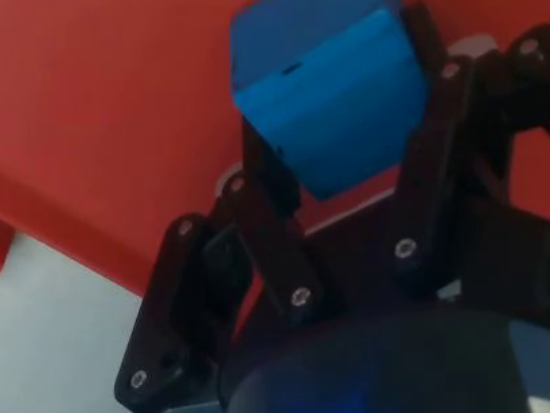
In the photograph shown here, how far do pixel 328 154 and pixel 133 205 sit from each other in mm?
113

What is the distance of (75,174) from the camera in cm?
31.1

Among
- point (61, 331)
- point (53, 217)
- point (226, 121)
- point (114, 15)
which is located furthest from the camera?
point (61, 331)

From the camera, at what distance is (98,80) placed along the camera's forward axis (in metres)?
0.285

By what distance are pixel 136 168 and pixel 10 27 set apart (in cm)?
7.0

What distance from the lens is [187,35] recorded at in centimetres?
27.5

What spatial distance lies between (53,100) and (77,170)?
32 mm

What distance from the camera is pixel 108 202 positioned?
32.0cm

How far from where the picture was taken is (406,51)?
8.41 inches

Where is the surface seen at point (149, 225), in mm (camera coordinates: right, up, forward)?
(-51, -8, 328)

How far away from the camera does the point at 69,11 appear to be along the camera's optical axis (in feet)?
0.878

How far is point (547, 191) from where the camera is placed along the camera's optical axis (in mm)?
323

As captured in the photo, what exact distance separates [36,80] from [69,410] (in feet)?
0.645

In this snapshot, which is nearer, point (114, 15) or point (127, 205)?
point (114, 15)

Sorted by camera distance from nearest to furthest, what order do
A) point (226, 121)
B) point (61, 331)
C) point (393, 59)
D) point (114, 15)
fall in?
point (393, 59), point (114, 15), point (226, 121), point (61, 331)

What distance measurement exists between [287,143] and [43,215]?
0.127 m

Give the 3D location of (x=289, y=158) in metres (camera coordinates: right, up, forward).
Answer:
(0.004, 0.014, 0.237)

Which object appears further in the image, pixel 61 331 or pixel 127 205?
pixel 61 331

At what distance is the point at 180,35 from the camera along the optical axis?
274 mm

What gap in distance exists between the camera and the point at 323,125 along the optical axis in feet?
0.751

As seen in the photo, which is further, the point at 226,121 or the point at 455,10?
the point at 226,121

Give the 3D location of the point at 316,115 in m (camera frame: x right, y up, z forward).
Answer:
(0.012, 0.025, 0.226)

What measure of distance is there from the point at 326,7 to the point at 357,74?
2.3cm
